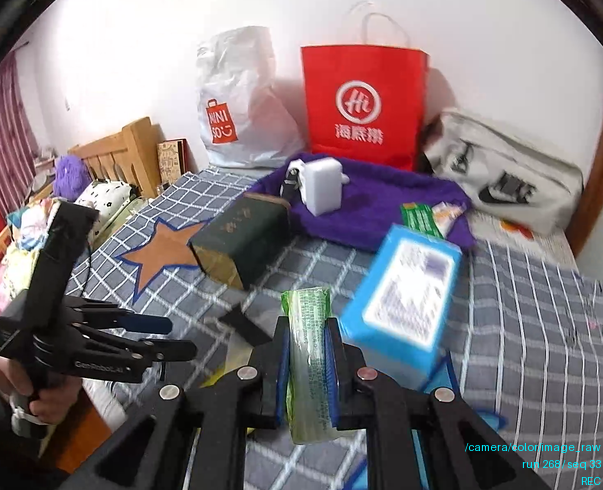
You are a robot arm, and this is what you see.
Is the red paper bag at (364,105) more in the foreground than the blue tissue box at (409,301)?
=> No.
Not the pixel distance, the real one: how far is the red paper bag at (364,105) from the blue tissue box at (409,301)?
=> About 374 millimetres.
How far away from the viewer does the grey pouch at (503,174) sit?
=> About 330 millimetres.
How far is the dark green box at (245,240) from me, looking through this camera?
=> Approximately 280 millimetres.
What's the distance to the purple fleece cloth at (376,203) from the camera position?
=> Approximately 417 millimetres.
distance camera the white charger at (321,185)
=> Estimated at 369 millimetres.
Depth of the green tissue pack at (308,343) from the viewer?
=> Estimated at 106 millimetres.
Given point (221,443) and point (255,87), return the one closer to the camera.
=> Closer: point (221,443)
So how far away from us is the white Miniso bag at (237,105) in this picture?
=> Depth: 431 millimetres.
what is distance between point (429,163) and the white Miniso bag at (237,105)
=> I get 401 millimetres.
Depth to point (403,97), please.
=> Approximately 365 millimetres.
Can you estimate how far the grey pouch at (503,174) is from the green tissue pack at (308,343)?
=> Around 454 millimetres, point to point.
